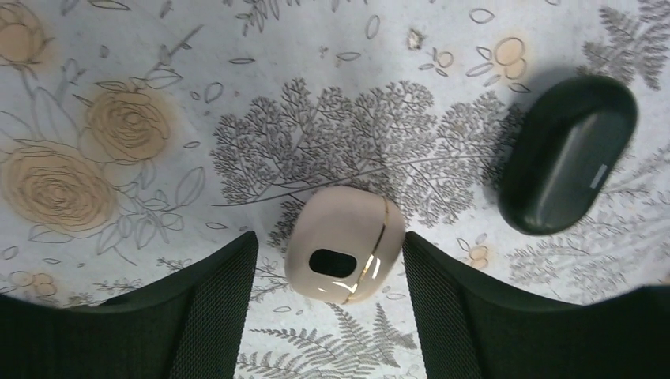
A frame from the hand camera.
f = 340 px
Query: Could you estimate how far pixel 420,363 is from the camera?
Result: 21.3 centimetres
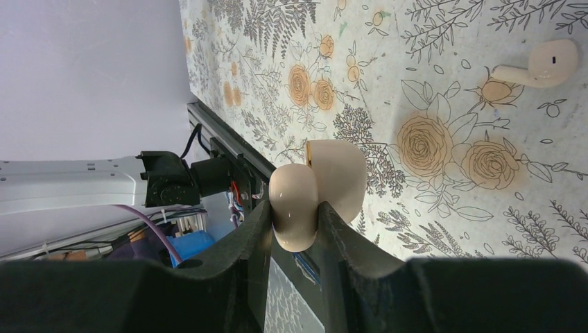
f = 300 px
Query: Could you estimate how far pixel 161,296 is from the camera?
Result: 3.6 centimetres
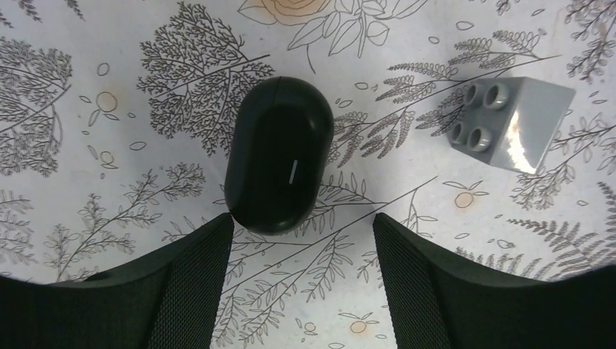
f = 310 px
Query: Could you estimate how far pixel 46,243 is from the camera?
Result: 15.8 centimetres
